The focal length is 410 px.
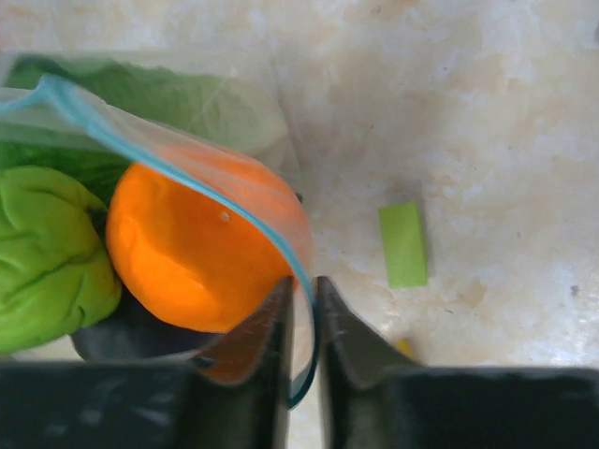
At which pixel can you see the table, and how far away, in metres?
(528, 140), 0.241 metres

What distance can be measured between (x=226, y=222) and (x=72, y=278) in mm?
57

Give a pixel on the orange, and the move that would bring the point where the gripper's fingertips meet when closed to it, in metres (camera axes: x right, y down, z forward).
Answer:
(191,253), offset (-0.040, -0.011, -0.006)

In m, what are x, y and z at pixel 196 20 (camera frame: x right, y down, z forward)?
(-0.088, -0.175, 0.348)

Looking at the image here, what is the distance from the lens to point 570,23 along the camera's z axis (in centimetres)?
22.9

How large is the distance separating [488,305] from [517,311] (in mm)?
17

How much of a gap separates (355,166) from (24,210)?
0.204 meters

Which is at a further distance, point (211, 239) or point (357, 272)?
point (357, 272)

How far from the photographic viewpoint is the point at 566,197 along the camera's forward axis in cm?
23.3

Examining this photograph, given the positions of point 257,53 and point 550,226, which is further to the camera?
point 257,53

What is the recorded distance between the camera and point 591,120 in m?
0.226

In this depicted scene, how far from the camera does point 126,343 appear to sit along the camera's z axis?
0.587 feet

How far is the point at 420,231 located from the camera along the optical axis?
0.260 m

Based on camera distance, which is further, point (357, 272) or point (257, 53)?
point (257, 53)

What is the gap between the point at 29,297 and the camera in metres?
0.135

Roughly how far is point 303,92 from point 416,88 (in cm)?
8.4

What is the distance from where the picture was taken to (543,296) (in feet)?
0.786

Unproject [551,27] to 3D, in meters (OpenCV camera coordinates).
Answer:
(0.150, -0.117, 0.233)

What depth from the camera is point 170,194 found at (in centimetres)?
14.9
